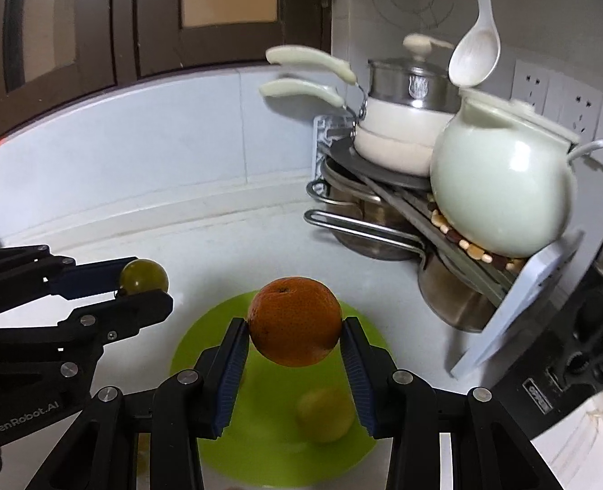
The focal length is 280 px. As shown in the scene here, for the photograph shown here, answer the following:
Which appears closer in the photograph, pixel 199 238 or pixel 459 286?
pixel 459 286

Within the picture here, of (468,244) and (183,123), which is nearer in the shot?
(468,244)

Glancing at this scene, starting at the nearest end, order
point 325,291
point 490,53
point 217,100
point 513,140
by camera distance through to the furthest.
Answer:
point 325,291
point 513,140
point 490,53
point 217,100

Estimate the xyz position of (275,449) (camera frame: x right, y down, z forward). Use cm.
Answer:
(-2.1, 17.4, 19.1)

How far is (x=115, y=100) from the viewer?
0.320 metres

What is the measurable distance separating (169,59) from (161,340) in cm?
44.5

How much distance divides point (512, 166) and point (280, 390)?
0.911ft

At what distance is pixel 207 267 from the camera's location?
38.4 centimetres

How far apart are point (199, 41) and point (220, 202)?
30.0cm

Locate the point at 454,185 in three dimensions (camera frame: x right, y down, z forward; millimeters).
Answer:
(130, -51, 208)

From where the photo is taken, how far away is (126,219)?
428 millimetres

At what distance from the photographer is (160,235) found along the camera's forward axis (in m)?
0.443

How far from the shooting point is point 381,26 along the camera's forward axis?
0.343 meters

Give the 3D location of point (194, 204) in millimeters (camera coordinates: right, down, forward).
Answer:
(-188, -72, 463)

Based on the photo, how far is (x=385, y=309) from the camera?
33.1 centimetres

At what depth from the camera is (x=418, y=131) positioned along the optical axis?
29.1 centimetres

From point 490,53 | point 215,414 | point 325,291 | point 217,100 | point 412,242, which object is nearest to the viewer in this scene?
point 215,414

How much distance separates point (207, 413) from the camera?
6.5 centimetres

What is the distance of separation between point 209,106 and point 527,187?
430 millimetres

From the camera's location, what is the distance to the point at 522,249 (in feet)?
0.586

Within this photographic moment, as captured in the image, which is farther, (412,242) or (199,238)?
(199,238)

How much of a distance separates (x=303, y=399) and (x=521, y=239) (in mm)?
219

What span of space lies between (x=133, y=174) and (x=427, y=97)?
0.461m
